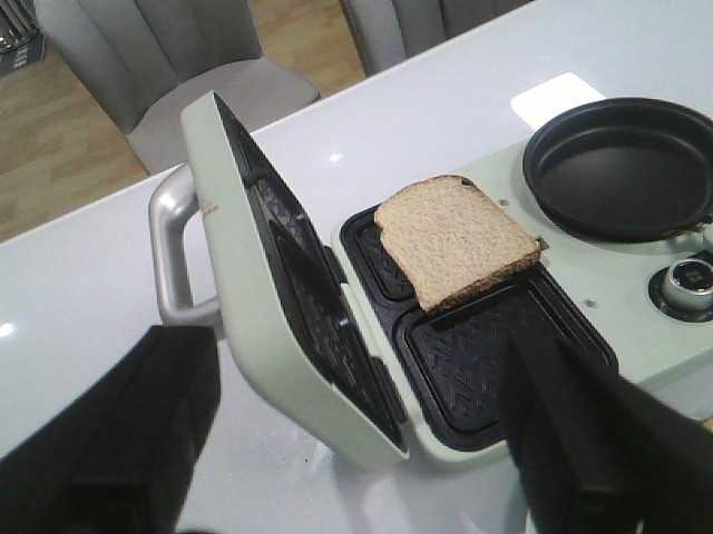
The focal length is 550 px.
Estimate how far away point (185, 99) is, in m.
1.488
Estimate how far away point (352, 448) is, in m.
0.285
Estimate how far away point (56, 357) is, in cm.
58.0
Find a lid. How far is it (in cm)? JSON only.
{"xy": [295, 342], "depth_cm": 23.0}
